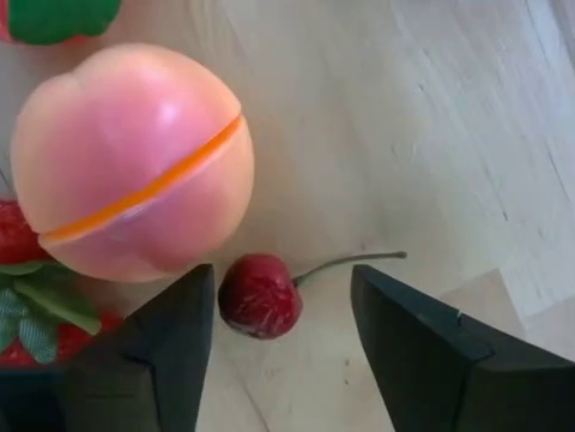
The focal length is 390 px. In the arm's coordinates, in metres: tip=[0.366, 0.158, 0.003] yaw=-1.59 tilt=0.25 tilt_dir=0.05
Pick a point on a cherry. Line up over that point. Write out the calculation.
Cherry: at (260, 294)
Spot straight below the gripper: (292, 280)
Error right in the image ≈ -0.009 m
Error up in the image ≈ -0.002 m
Image right, in the arm's axes = (cos(yaw), sin(yaw)) = (cos(-1.59), sin(-1.59)) = (-0.019, -1.000)
Image up, in the arm's axes = (-sin(yaw), cos(yaw)) = (1.000, -0.019)
Move = error right × image right + error up × image up = -0.009 × (-0.019, -1.000) + (-0.002) × (1.000, -0.019) = (-0.002, 0.009) m
New position = tip + move = (0.366, 0.158) + (-0.002, 0.009) = (0.364, 0.167) m
Distance to move = √((-0.002)² + 0.009²) = 0.009 m
Lined up to begin with (within 0.02 m)? 0.009 < 0.02, so yes
